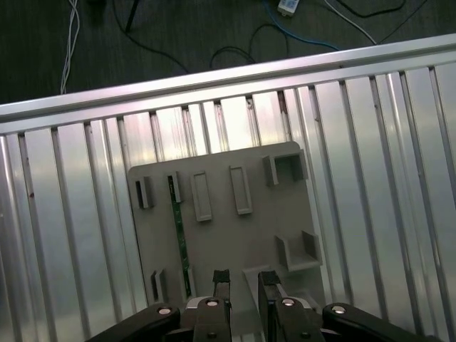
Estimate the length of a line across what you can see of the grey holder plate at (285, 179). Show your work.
Real span ~ 20.5 cm
Opposite edges: (140, 257), (312, 230)
Span in pixels = sqrt((312 - 140)**2 + (257 - 230)**2) = 174 px
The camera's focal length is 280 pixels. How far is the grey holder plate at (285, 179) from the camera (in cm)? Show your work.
Distance = focal length * real span / span in pixels = 280 * 20.5 / 174 = 33.0 cm
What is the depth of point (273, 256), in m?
0.333
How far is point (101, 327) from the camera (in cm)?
32.8
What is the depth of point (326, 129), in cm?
34.9
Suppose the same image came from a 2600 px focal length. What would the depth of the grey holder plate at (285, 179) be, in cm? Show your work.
Distance = focal length * real span / span in pixels = 2600 * 20.5 / 174 = 306.3 cm
